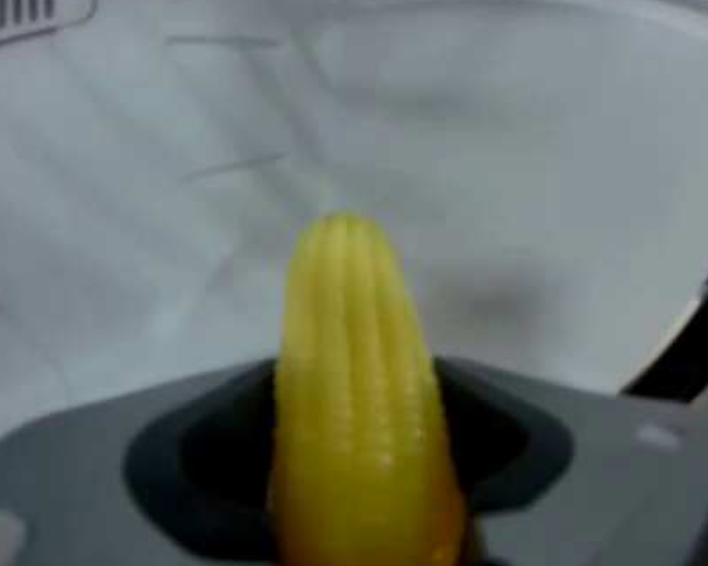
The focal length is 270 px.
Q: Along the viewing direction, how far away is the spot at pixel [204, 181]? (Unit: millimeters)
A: 98 mm.
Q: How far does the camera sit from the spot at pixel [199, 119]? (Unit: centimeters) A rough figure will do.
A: 8 cm from the camera.
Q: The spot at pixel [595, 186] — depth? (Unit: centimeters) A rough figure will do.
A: 7 cm from the camera.
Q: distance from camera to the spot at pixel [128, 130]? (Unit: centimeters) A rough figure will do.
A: It's about 7 cm away.
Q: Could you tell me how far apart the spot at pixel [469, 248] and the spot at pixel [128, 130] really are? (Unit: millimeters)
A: Around 151 mm, point to point.
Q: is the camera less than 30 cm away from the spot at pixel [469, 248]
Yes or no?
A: Yes
